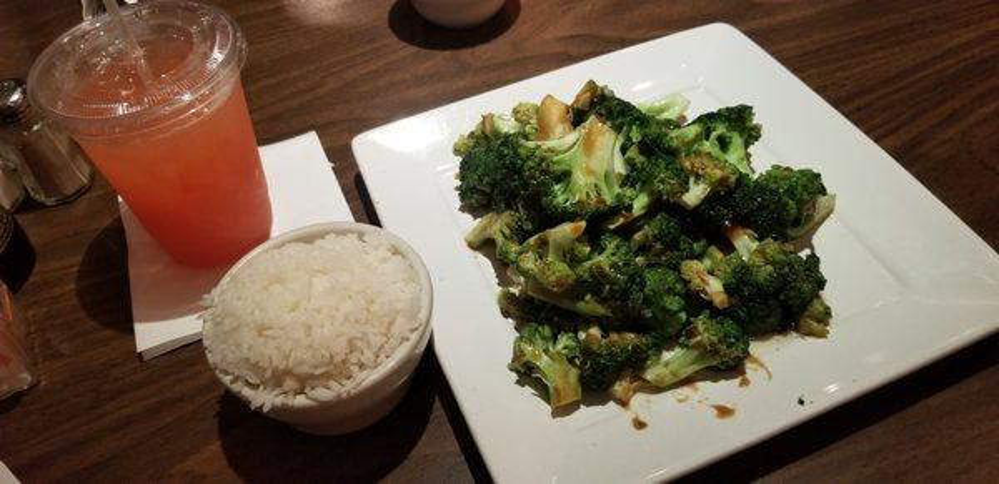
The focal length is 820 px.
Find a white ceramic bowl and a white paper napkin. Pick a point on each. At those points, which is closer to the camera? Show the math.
White ceramic bowl: at (377, 380), depth ≈ 35.4 cm
White paper napkin: at (188, 285), depth ≈ 45.9 cm
Compare the depths: 35.4 < 45.9
Answer: white ceramic bowl
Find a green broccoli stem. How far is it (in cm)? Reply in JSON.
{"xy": [678, 366], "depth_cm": 39.5}
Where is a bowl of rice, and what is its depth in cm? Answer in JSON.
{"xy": [320, 326], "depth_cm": 35.9}
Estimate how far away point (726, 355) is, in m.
0.390
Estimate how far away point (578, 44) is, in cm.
63.3
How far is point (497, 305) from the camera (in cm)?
43.0
